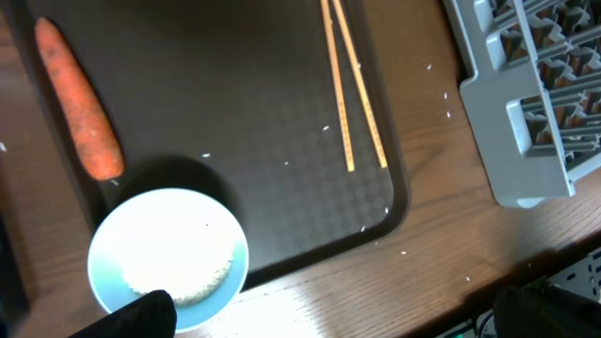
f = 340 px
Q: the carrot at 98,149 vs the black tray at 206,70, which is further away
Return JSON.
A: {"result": "black tray"}
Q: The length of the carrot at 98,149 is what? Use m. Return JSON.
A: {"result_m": 0.134}
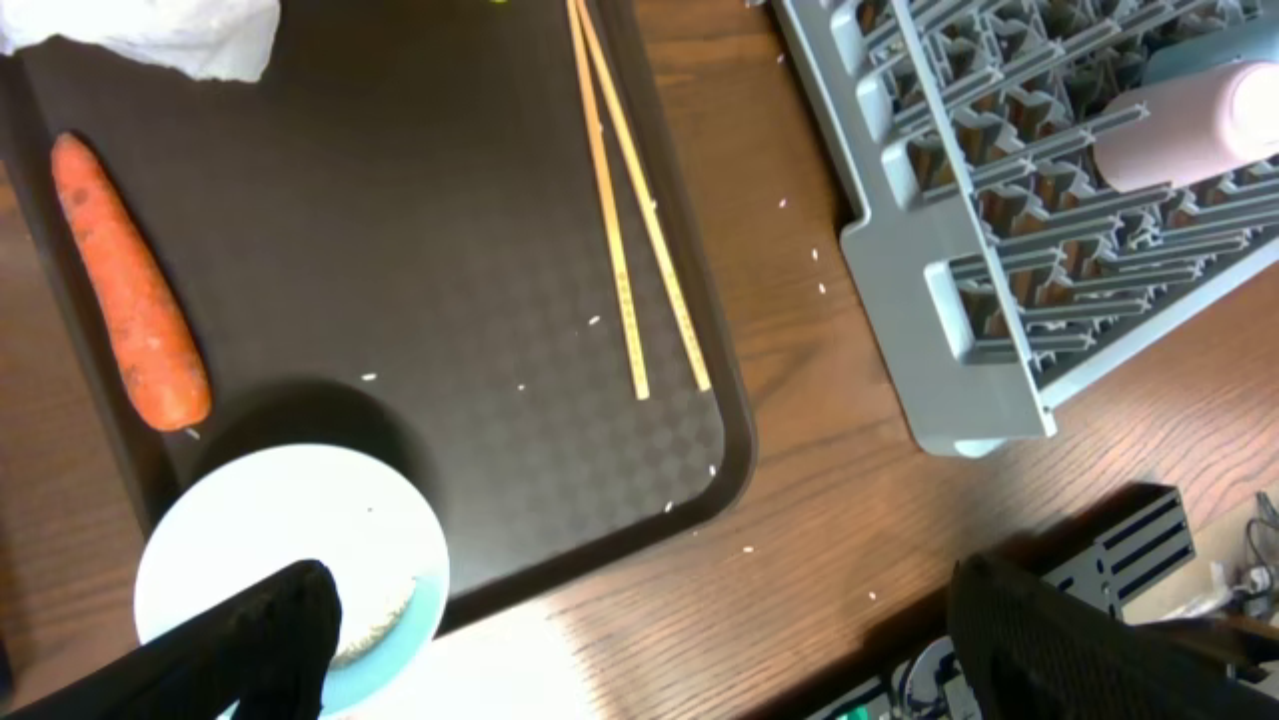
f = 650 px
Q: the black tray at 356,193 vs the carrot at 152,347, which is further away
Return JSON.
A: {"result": "black tray"}
